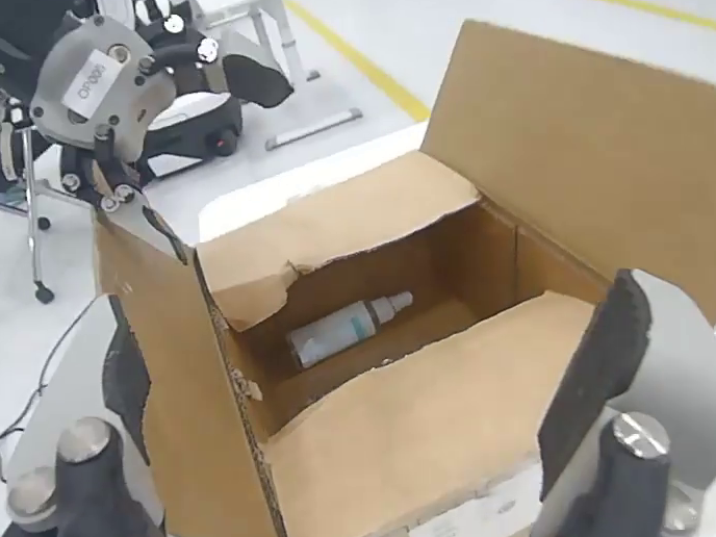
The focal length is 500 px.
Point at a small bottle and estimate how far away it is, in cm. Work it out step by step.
Location: (355, 322)
Opposite edges: (294, 352), (411, 295)
Size in the image = √((411 - 294)² + (352 - 295)²) = 130 px
Actual size ≈ 13.2 cm
Depth = focal length × actual size / size in the image = 500 × 13.2 / 130 = 50.8 cm
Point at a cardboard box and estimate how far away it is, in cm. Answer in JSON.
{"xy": [559, 169], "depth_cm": 34.7}
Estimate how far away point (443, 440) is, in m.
0.268
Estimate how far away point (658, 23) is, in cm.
232.4
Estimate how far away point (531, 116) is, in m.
0.368
